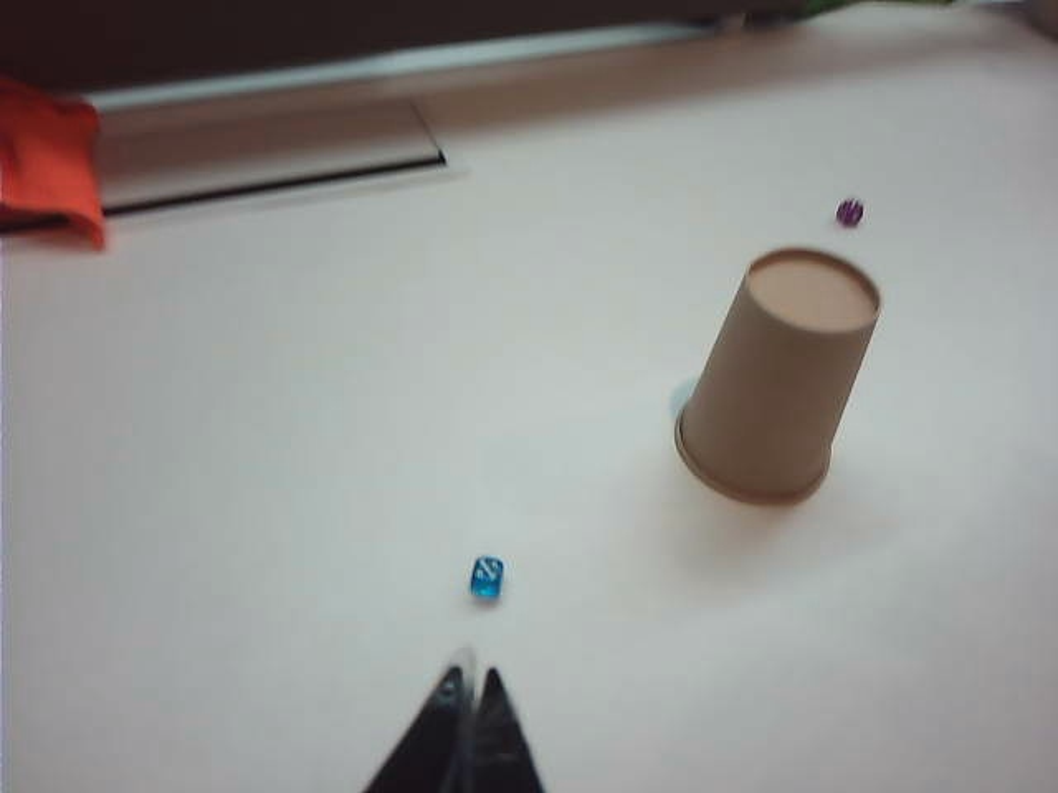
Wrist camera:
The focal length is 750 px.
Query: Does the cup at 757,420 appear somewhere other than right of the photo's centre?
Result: no
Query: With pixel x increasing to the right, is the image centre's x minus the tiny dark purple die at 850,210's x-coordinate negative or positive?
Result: negative
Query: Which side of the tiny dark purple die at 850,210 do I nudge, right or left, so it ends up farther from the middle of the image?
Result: left
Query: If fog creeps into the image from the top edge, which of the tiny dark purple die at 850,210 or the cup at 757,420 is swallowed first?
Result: the tiny dark purple die
